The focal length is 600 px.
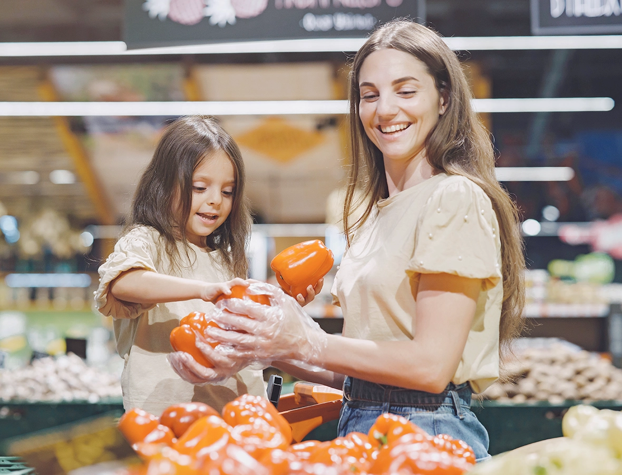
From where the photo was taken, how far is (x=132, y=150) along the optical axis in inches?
299

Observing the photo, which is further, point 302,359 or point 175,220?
point 175,220

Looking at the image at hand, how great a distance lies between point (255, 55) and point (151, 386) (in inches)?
195

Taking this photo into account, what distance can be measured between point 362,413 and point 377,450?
0.31m

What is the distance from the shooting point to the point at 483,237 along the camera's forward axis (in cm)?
134

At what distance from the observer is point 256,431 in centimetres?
111

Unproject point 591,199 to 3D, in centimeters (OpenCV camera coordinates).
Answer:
(472, -64, 1005)

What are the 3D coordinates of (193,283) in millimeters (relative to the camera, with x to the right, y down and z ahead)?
(-313, 121, 1587)

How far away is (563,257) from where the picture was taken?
1173 cm

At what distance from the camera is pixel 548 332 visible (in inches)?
235

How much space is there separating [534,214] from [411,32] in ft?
30.6

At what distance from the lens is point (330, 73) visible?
247 inches

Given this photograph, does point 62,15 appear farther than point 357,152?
Yes

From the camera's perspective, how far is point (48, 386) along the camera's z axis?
3789 mm

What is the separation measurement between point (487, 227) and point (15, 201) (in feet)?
29.0

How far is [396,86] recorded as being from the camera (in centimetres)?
154

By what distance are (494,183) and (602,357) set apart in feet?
14.7

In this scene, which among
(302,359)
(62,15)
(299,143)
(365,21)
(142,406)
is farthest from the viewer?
(299,143)

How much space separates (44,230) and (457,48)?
620 cm

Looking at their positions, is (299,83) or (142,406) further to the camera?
(299,83)

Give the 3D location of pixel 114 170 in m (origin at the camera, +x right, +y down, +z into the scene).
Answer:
(-2.58, -0.88, 7.86)

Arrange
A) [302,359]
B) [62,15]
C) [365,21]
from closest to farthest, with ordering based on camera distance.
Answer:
1. [302,359]
2. [365,21]
3. [62,15]

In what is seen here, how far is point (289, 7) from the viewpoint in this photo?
3.03 m
